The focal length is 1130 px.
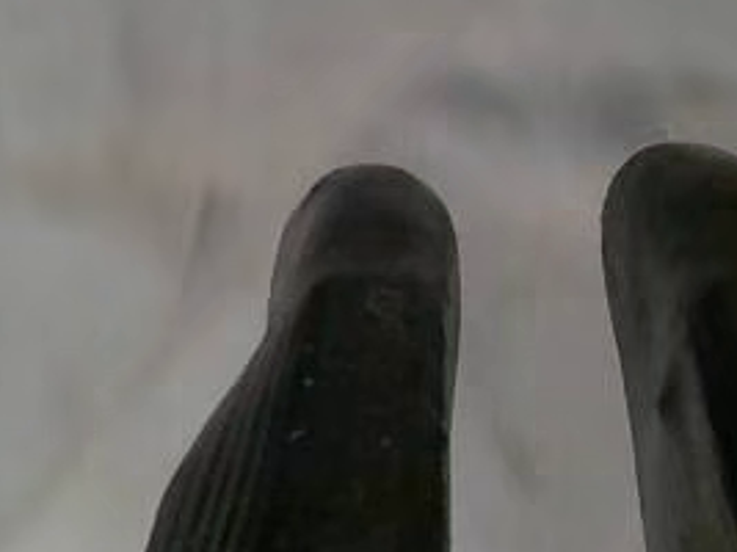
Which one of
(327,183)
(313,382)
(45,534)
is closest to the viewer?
(313,382)

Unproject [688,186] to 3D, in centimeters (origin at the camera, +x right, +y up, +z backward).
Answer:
(2.7, 0.7, -9.1)

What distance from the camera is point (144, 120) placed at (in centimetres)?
78.1

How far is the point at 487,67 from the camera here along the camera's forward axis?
2.528 ft

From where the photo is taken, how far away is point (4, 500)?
70.4 centimetres

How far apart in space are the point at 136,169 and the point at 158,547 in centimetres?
72.8

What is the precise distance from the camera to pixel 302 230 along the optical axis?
90mm

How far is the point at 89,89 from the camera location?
791mm

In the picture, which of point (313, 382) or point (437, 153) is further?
point (437, 153)

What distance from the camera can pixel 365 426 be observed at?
6.4 centimetres

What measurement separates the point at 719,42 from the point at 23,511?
547 mm

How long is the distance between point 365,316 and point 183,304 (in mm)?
676

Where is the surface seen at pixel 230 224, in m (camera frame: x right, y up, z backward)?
(-0.091, 0.035, -0.752)

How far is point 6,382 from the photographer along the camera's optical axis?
0.731 metres

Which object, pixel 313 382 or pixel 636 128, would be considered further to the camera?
pixel 636 128

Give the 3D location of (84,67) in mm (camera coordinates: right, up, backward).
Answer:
(-200, 148, -795)

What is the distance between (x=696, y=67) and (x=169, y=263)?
15.13 inches

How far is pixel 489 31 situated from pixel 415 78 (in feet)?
0.209

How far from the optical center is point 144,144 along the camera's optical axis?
77.7cm

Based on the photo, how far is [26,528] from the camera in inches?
27.45

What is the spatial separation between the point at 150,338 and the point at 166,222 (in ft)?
0.262

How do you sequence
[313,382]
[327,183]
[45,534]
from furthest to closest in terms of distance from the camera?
[45,534] > [327,183] > [313,382]
